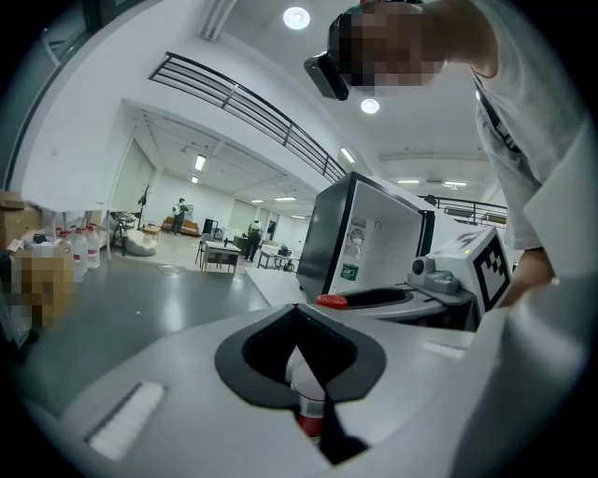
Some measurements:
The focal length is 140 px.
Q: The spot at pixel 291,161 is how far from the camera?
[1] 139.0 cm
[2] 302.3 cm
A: 2
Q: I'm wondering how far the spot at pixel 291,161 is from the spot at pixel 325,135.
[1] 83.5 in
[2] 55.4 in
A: 1
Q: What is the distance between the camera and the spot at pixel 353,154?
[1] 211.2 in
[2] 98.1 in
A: 1
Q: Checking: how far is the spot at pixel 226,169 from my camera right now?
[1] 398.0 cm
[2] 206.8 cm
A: 1
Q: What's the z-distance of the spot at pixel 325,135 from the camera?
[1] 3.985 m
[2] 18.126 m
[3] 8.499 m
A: 1
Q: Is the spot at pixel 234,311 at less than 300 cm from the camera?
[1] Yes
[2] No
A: 1
